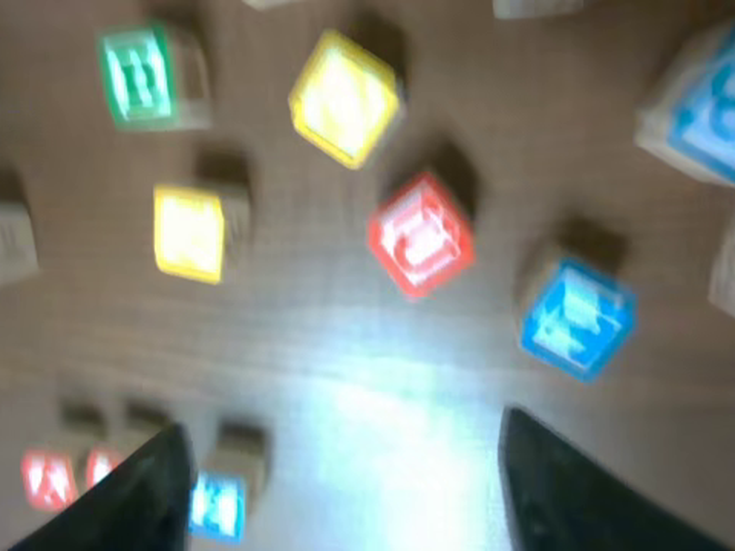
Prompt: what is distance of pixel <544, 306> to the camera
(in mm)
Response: roughly 182 mm

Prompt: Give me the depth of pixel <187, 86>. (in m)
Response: roughly 0.193 m

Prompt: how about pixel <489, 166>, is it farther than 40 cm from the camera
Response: no

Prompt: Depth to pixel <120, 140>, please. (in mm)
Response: roughly 226 mm

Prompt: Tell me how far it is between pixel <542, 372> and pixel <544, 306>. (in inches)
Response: roughly 2.0 in

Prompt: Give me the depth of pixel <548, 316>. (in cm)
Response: roughly 18.2 cm

